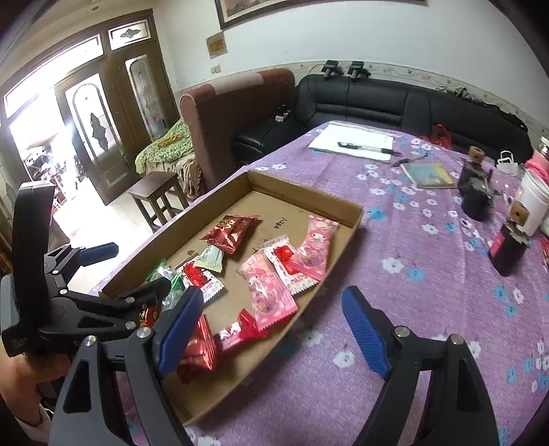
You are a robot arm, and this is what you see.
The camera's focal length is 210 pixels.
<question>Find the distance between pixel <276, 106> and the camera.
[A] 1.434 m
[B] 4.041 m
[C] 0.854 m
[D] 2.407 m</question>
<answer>A</answer>
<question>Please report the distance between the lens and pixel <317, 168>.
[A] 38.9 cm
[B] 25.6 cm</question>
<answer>A</answer>
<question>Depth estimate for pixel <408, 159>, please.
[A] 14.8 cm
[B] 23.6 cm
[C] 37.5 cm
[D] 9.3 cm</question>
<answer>C</answer>
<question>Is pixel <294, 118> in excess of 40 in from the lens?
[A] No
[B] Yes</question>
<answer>B</answer>
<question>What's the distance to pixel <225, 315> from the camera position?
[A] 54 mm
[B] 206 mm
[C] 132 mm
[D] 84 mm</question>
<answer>B</answer>
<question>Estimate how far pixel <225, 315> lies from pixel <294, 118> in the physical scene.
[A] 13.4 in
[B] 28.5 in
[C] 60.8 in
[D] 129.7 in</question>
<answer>C</answer>
